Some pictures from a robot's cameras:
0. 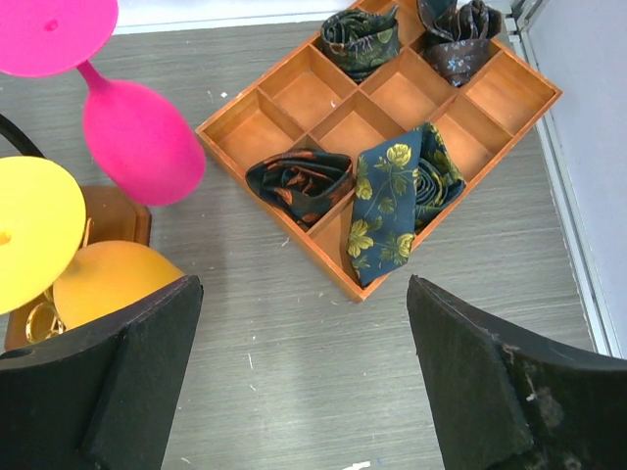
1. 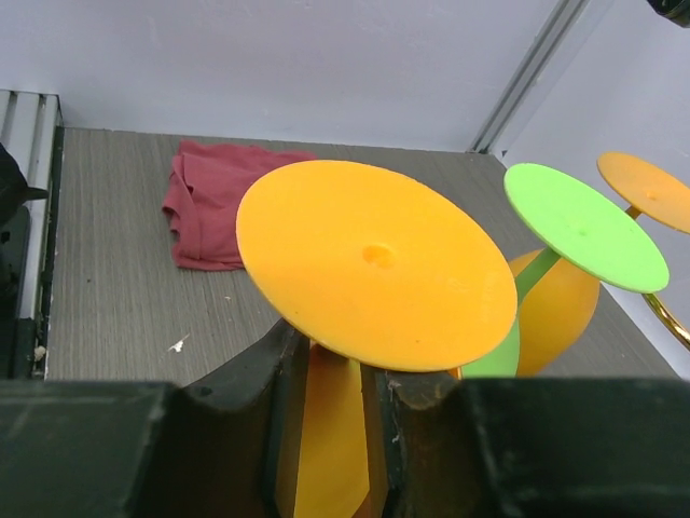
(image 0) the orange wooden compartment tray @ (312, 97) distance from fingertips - 0.392 m
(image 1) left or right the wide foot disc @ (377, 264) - right
